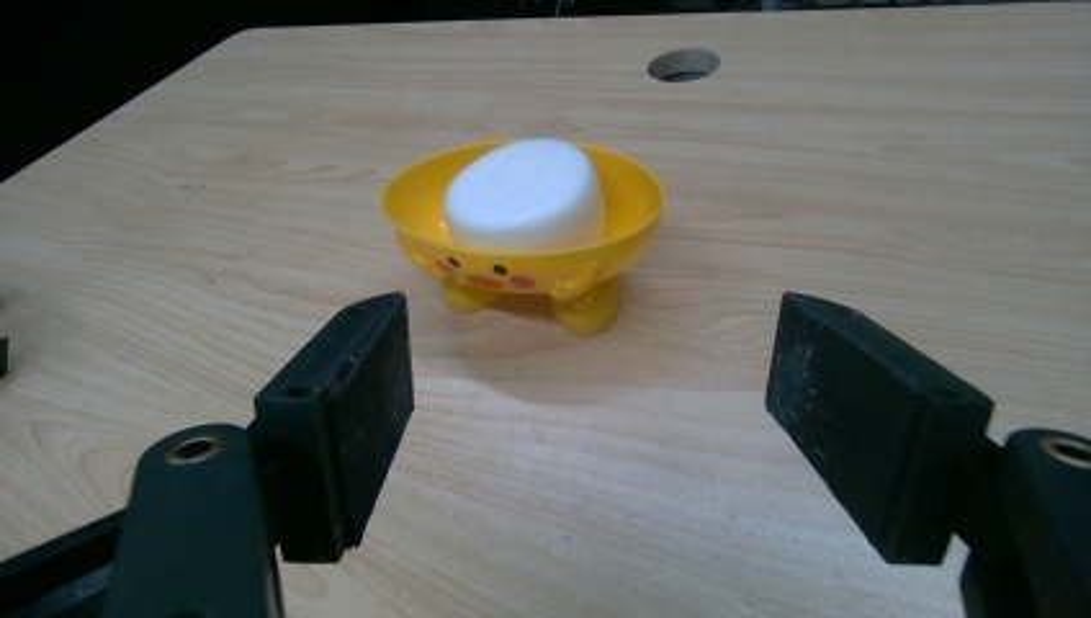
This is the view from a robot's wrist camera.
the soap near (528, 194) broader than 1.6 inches yes
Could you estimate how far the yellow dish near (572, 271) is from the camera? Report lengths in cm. ~21.0 centimeters
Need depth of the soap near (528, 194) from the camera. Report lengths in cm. ~21.8 centimeters
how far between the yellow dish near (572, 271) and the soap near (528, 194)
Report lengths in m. ~0.036 meters
